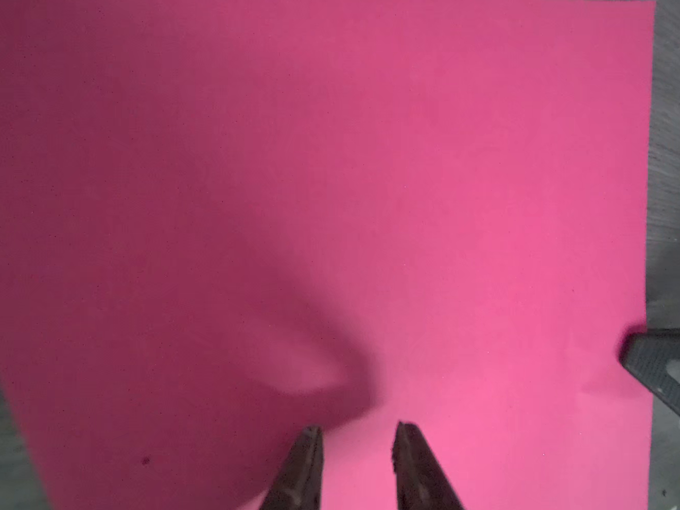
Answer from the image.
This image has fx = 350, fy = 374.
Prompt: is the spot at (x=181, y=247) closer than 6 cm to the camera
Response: No.

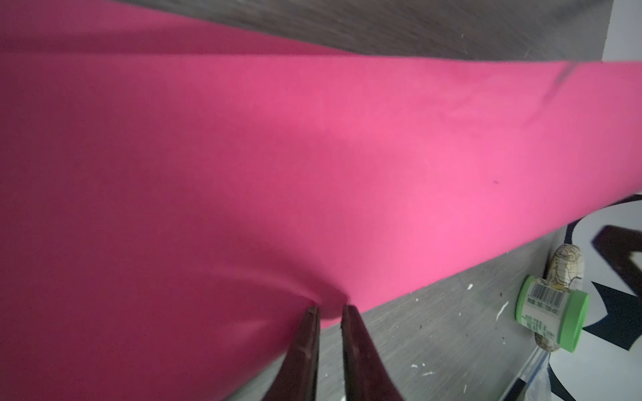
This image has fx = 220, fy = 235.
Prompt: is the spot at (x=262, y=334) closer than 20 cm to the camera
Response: Yes.

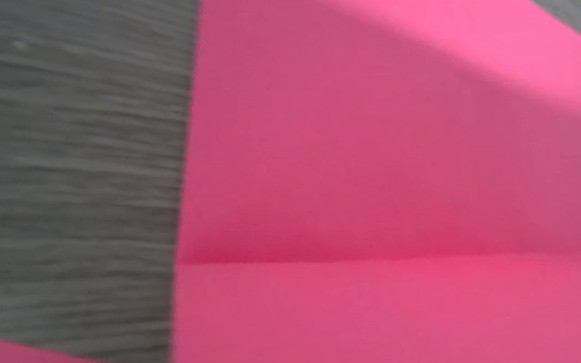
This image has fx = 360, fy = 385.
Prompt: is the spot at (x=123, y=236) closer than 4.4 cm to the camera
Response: No.

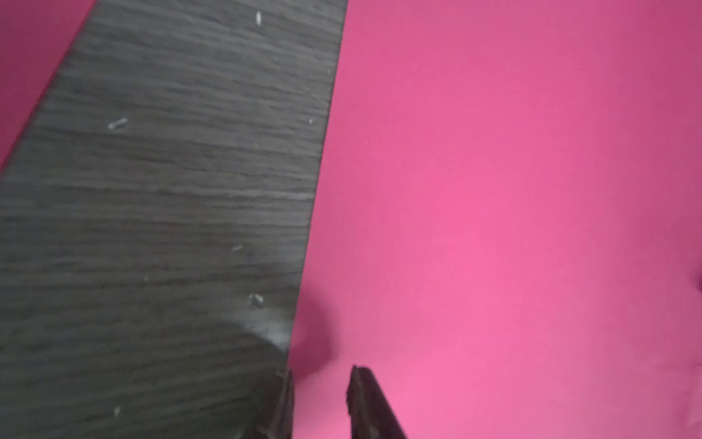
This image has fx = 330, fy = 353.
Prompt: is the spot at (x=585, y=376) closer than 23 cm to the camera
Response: Yes.

